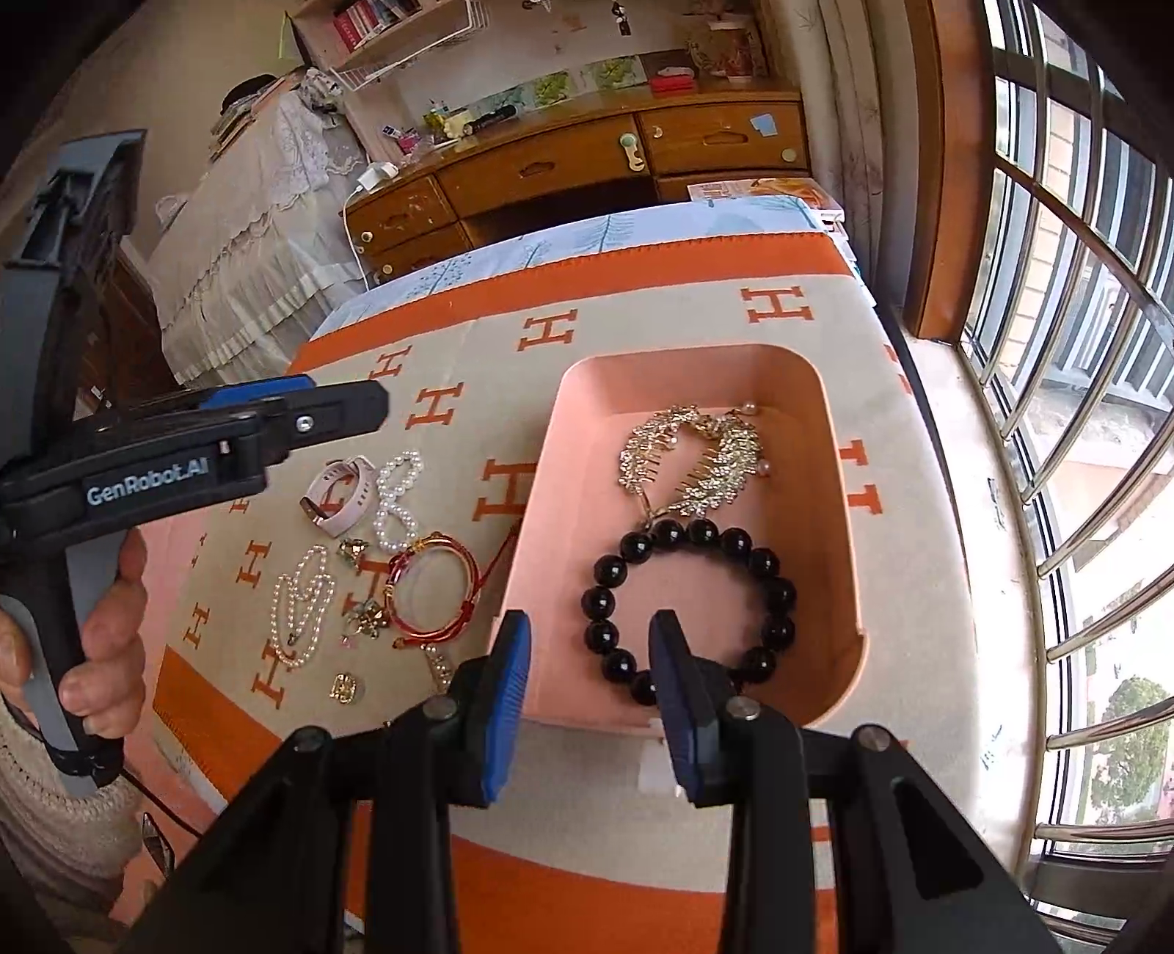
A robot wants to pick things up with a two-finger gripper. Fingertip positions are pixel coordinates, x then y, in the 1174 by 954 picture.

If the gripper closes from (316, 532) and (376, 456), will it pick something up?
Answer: Yes

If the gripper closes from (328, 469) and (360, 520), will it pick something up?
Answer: Yes

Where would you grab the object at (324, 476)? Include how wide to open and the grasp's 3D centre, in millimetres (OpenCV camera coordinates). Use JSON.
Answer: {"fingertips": [[312, 534], [374, 449]], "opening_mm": 82, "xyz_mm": [-187, -11, 305]}

